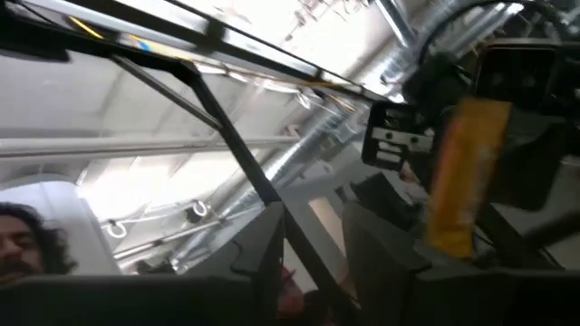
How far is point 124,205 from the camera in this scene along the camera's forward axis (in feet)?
11.279

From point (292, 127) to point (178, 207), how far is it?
86.57 inches

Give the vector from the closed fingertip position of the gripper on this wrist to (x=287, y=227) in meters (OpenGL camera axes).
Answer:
(-0.011, -0.138, -0.618)

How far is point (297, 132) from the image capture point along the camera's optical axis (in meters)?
5.227

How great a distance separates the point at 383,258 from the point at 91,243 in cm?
295.6

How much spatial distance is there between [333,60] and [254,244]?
147.14 inches

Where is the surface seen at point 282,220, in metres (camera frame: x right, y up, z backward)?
(-0.002, -0.017, -0.089)

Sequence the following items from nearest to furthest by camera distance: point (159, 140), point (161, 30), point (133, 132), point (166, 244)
point (161, 30), point (133, 132), point (159, 140), point (166, 244)

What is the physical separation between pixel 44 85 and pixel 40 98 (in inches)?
4.33

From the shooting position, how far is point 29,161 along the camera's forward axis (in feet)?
7.172

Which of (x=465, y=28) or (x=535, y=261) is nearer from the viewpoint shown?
(x=535, y=261)

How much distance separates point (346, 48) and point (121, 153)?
2721 mm

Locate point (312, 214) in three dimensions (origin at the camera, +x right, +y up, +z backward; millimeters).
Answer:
(416, -844, -5011)

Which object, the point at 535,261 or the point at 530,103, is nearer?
the point at 530,103

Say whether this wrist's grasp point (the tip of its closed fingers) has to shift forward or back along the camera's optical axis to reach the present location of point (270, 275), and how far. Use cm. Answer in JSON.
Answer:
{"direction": "back", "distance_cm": 3.8}

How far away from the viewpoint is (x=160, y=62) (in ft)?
2.785

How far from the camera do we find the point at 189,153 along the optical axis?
11.528 feet

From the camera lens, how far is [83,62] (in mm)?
2099

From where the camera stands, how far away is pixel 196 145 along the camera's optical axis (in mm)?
3499

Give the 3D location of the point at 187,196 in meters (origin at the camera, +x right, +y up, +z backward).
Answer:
(-1.444, -0.464, -4.208)

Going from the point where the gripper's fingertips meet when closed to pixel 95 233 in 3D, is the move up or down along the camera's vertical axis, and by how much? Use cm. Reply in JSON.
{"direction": "down", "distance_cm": 56.8}

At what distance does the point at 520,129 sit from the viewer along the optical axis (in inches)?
7.03

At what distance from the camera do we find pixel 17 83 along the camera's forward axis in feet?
6.322

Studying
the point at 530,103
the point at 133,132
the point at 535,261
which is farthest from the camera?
the point at 133,132

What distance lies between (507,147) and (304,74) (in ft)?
7.336

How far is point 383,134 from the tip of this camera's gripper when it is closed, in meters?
0.161

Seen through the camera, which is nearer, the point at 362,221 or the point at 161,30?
the point at 362,221
